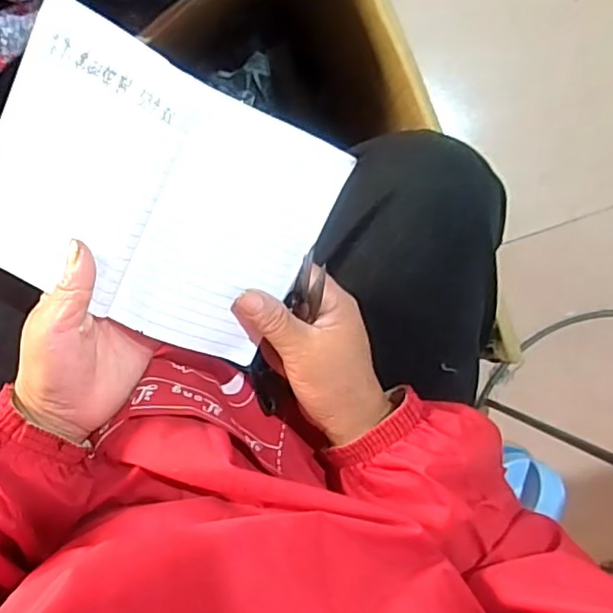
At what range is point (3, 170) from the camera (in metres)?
0.32

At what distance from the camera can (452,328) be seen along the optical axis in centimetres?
44.6

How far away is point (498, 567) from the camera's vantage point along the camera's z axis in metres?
0.38

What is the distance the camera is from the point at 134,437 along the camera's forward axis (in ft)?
1.21

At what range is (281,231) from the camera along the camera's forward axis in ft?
1.28

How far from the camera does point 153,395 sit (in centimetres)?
38.5

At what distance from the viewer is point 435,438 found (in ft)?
1.29

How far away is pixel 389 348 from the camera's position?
0.44 metres

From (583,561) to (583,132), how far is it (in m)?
0.62

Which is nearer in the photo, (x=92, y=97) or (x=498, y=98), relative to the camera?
(x=92, y=97)

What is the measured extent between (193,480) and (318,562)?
89 mm

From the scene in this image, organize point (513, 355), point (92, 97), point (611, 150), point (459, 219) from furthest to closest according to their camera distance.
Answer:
point (611, 150)
point (513, 355)
point (459, 219)
point (92, 97)

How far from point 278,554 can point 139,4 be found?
0.56m

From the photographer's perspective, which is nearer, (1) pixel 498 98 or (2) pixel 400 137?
(2) pixel 400 137

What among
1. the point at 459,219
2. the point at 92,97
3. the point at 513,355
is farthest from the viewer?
the point at 513,355

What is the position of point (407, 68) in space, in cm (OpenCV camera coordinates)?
(7.4, -19.0, 55.3)

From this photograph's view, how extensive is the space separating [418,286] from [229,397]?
0.15m

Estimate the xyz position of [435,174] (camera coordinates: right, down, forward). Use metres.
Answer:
(0.079, -0.083, 0.439)

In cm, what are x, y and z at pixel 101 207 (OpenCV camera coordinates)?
(-12.0, -5.5, 34.0)

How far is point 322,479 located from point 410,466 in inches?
3.13

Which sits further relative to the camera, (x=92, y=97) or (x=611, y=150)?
(x=611, y=150)

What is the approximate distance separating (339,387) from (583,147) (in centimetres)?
62.4

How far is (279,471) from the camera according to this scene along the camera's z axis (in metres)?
0.42
